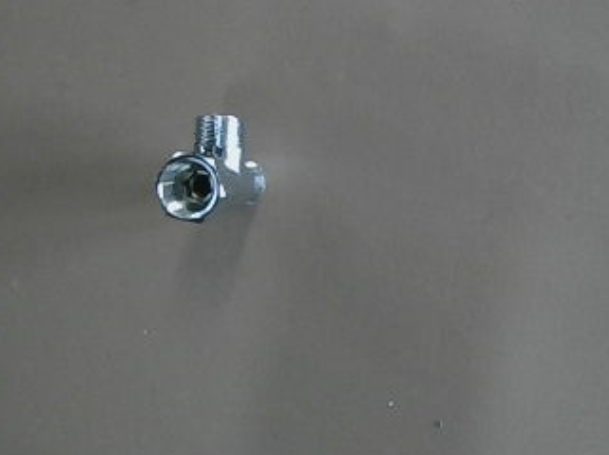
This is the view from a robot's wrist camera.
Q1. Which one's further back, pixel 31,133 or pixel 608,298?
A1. pixel 31,133

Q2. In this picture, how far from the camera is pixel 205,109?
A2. 376 millimetres

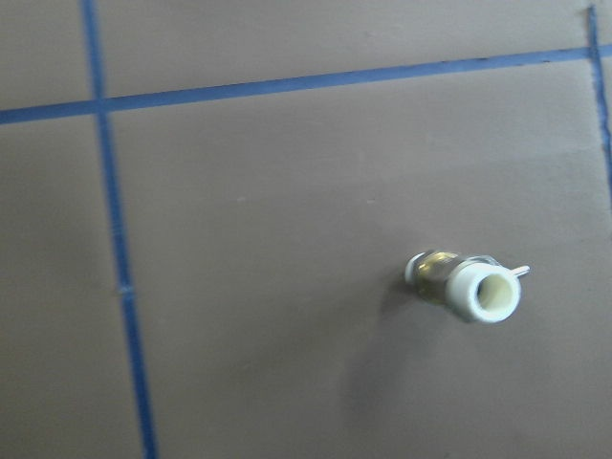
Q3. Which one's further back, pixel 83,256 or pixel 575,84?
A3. pixel 575,84

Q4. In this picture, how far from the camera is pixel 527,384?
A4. 363 millimetres

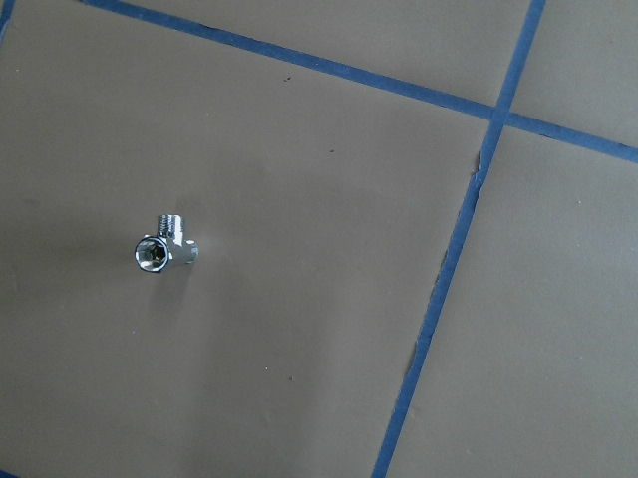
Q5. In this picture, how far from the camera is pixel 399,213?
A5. 343 millimetres

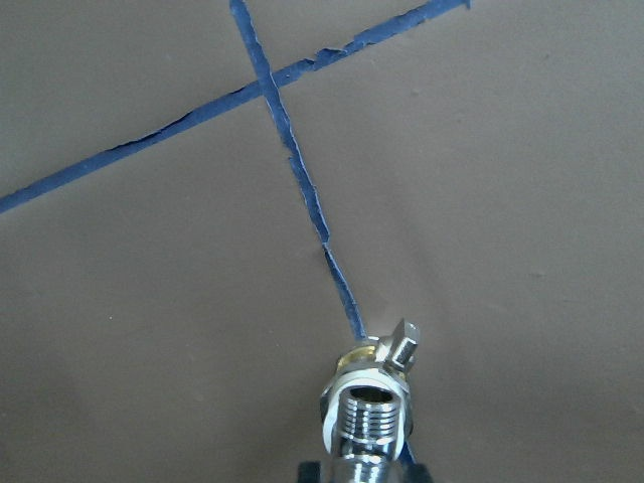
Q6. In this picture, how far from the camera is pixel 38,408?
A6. 323 millimetres

